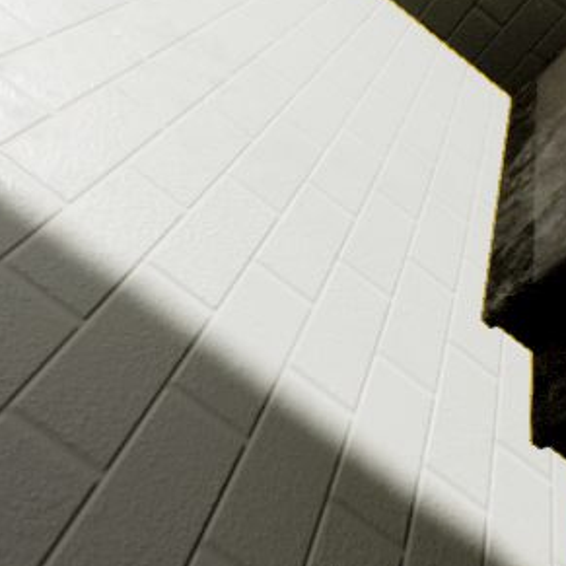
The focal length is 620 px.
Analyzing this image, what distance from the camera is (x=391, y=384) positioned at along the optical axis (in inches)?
51.9

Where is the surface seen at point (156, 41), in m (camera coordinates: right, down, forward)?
(-0.34, -0.63, 1.67)

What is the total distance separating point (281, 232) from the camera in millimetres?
1440

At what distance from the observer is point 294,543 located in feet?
3.13

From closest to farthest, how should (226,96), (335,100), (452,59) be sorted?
(226,96)
(335,100)
(452,59)

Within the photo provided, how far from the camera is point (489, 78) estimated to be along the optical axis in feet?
10.1

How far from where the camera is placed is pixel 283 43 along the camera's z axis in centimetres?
209

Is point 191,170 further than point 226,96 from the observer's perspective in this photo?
No

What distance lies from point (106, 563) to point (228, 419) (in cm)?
32

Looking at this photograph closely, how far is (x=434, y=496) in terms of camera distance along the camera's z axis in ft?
3.87

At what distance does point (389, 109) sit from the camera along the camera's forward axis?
2.23m

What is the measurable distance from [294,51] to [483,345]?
1.15 meters

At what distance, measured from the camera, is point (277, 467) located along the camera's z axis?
3.36ft

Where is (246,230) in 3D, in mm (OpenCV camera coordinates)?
(-85, -112, 1375)

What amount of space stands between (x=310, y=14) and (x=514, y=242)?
1.18m

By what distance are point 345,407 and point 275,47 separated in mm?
1309

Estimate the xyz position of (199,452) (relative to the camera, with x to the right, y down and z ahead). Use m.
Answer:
(-0.13, 0.27, 0.96)

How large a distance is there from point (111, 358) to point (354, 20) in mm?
2088

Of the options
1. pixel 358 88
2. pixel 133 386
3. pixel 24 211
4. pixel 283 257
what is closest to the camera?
pixel 133 386

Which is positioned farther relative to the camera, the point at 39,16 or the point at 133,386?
the point at 39,16

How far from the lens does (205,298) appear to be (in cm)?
118

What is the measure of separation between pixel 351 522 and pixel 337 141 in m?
1.17
